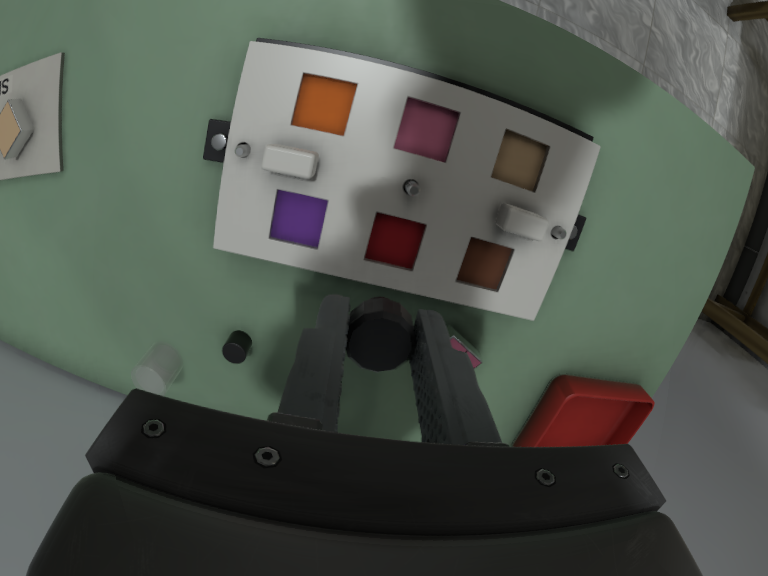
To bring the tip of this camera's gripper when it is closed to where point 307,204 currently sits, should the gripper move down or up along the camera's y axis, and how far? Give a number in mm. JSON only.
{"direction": "up", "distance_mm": 56}

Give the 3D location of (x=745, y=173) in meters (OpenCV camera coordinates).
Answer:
(0.305, -0.097, 0.195)

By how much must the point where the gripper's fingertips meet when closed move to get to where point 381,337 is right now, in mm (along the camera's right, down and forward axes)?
(1, 4, -16)

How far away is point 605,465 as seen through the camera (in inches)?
2.48

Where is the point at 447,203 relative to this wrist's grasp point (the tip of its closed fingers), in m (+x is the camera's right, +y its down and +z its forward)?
(0.033, -0.056, 0.025)

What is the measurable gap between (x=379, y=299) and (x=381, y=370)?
0.028 meters

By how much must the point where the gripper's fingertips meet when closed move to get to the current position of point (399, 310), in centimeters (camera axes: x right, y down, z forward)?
(0.8, -0.6, -1.3)

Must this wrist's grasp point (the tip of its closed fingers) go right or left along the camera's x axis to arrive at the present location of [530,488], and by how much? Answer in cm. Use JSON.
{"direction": "right", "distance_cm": 2.8}

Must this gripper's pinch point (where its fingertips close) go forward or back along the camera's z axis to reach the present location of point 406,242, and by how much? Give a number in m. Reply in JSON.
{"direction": "forward", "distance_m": 0.037}

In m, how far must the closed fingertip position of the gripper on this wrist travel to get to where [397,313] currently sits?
0.018

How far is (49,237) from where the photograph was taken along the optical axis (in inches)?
7.84

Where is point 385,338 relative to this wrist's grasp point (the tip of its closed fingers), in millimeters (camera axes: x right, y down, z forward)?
(2, 4, -16)

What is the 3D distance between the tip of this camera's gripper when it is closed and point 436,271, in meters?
0.055

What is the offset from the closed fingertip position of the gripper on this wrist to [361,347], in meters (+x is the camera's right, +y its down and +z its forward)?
(-0.007, 0.008, -0.014)

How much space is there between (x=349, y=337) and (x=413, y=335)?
0.024 metres

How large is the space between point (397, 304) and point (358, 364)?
0.028 m

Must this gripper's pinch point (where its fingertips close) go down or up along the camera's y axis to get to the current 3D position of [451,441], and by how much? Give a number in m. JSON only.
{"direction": "down", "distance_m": 0.022}

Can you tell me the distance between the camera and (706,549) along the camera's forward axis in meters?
0.215

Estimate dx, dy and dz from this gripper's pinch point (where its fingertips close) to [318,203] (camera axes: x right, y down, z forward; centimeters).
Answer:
(-3.1, -5.7, 2.7)

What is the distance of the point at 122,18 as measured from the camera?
0.145m
